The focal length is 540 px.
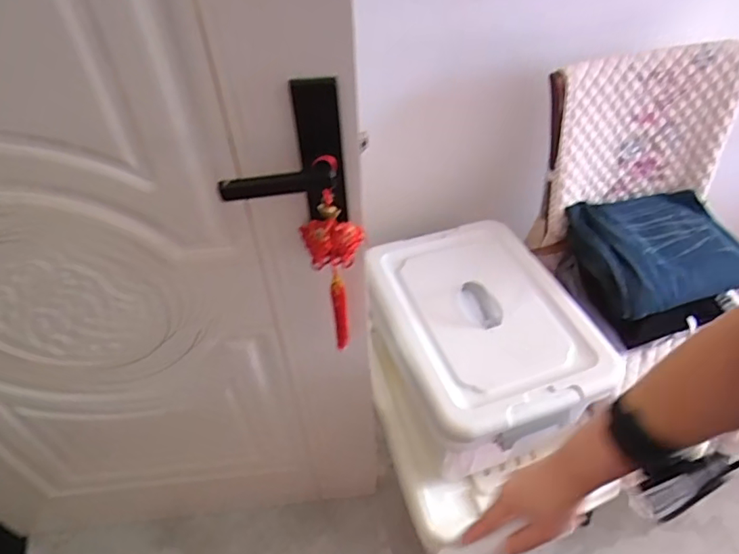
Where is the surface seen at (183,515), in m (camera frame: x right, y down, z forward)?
(-0.409, 0.525, 1.223)

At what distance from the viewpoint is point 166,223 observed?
62.0 centimetres

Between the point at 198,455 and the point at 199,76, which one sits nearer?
the point at 199,76

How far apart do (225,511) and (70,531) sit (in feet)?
1.105

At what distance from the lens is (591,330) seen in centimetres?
89.0

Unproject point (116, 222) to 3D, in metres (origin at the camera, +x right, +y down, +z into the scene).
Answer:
(-0.278, -0.061, 0.609)

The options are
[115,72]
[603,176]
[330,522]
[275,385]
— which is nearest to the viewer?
[115,72]

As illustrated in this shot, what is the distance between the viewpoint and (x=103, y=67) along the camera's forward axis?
1.608 ft

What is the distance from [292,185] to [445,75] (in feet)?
2.191

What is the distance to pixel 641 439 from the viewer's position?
17.64 inches

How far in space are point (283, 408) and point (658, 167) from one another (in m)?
0.855

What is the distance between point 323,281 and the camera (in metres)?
0.741

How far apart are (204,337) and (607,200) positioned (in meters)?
0.798

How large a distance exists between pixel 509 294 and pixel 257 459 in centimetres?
59.4

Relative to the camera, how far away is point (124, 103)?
515 millimetres

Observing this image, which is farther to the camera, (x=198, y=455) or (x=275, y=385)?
(x=198, y=455)

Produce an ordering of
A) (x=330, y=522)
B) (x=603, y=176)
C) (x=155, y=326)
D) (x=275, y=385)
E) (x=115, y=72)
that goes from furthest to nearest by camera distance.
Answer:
(x=330, y=522)
(x=603, y=176)
(x=275, y=385)
(x=155, y=326)
(x=115, y=72)

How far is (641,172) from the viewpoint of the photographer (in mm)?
1047

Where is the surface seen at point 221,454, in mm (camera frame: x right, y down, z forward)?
(-281, 338, 1056)

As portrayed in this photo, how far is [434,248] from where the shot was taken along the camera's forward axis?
1.053 metres

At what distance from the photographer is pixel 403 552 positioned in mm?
1181

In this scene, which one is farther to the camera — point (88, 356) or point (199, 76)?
point (88, 356)

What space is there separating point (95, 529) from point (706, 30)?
1826mm
